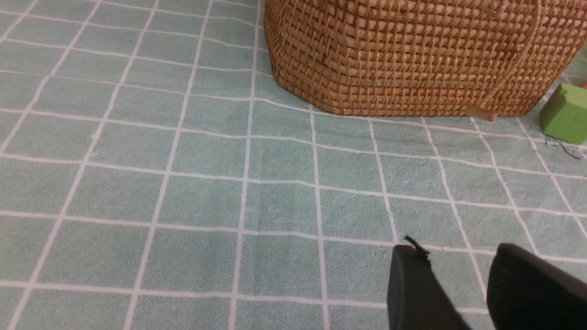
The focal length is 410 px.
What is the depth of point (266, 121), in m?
0.310
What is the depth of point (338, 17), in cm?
28.0
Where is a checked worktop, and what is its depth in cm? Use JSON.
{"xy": [183, 183], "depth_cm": 25.3}
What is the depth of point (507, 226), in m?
0.283
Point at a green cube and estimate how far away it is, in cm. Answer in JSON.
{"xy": [565, 112], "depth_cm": 35.2}
